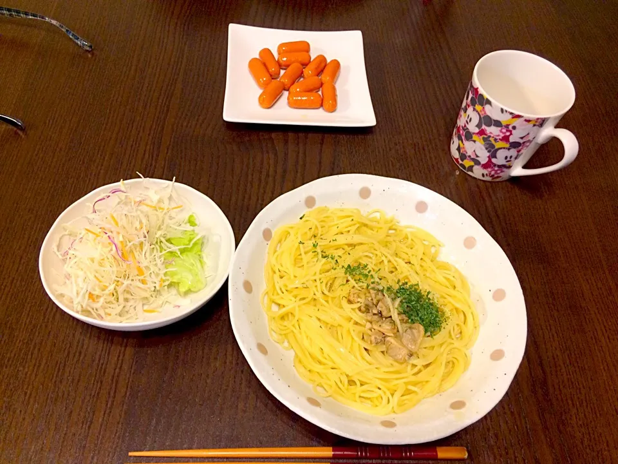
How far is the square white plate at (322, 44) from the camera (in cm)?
61.8
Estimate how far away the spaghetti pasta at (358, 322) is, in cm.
46.6
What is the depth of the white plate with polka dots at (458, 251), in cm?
44.9
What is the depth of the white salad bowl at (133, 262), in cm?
47.3
